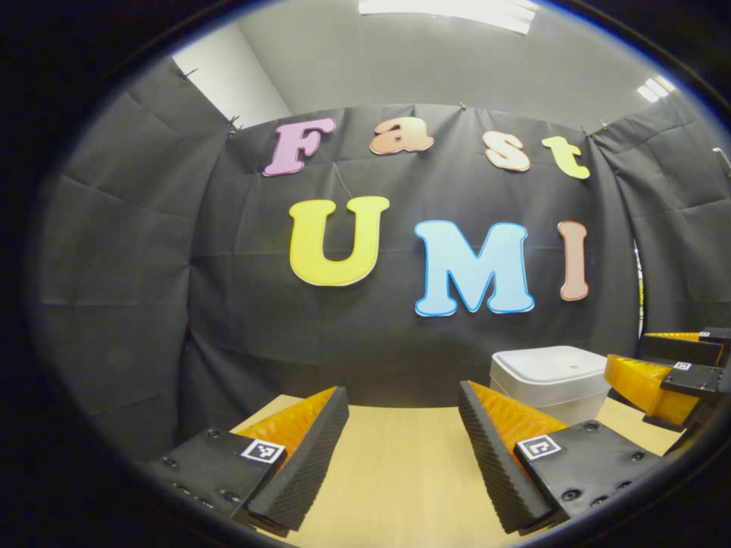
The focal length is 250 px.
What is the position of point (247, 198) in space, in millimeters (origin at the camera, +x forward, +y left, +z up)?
(838, 471, 334)

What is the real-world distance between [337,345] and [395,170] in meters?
0.709

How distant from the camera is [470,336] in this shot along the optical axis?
71.2 centimetres

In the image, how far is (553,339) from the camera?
66.0 centimetres

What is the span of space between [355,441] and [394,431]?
120 millimetres

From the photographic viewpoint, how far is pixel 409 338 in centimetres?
73.4

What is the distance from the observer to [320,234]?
78.5cm

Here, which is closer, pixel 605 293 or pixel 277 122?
pixel 605 293

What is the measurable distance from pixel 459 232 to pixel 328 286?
0.466 meters

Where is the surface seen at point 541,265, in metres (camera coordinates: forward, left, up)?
(0.686, -0.609, 0.039)

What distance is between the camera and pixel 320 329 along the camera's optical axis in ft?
2.515

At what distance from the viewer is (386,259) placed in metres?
0.755

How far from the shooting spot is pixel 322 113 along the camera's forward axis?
2.933 ft

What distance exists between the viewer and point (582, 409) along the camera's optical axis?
0.228 metres

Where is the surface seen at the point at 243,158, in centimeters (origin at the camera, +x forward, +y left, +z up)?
(89.5, 57.8, 59.0)

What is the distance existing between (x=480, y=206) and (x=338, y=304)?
0.609 metres

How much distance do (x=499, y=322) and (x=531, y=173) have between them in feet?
2.231

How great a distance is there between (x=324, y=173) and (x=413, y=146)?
1.184ft

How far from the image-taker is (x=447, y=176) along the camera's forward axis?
30.18 inches
